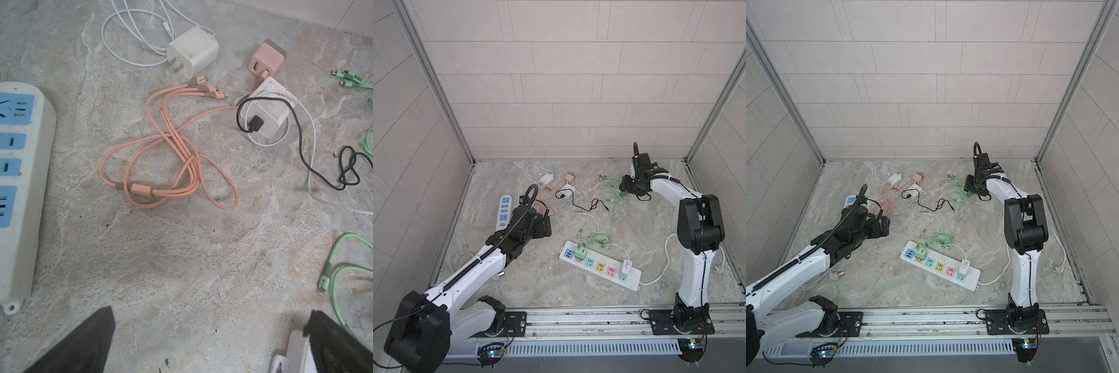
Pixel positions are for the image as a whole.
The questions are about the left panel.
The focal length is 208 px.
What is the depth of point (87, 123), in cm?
24.1
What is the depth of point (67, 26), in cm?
27.7
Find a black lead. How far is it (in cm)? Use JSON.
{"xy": [256, 124], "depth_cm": 27.1}
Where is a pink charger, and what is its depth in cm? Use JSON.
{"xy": [268, 60], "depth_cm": 30.6}
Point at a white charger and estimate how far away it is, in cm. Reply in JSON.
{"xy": [192, 50], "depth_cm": 27.7}
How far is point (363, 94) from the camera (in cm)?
37.3
